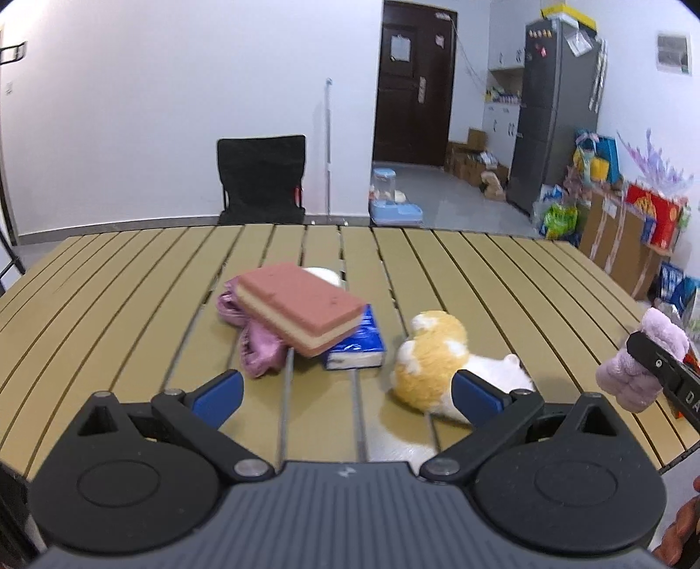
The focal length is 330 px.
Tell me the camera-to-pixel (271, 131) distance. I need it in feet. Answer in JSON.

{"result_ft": 5.1}

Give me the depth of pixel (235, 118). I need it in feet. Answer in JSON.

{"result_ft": 4.9}

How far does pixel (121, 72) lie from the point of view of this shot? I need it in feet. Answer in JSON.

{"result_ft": 4.0}

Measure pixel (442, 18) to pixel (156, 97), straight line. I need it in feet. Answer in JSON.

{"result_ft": 11.4}

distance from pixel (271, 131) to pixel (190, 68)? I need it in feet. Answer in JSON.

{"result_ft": 2.0}

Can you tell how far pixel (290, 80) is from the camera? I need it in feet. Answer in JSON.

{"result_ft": 4.6}

